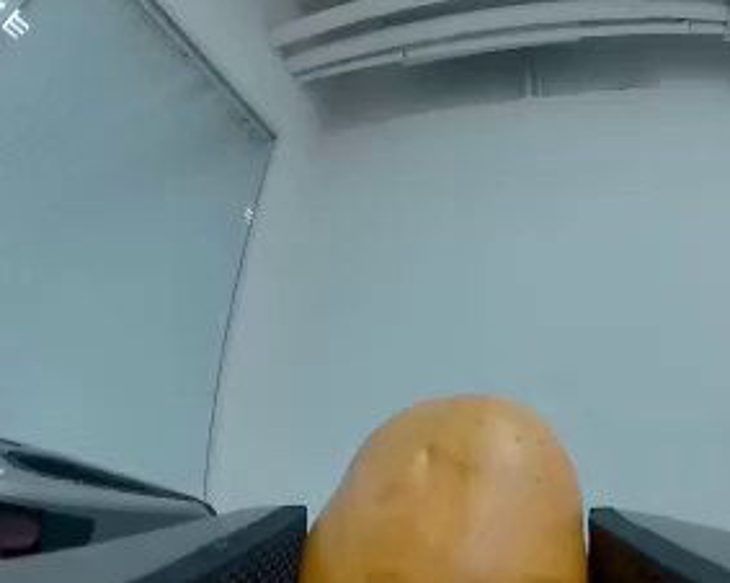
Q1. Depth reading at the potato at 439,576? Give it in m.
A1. Depth: 0.06 m.

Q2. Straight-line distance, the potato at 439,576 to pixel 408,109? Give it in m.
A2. About 2.09 m apart.

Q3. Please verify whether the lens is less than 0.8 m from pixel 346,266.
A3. no

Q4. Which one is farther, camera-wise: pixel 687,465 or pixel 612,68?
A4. Pixel 612,68 is more distant.

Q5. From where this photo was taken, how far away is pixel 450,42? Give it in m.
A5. About 1.56 m from the camera.

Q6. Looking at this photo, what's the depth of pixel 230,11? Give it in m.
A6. Maybe 1.51 m.

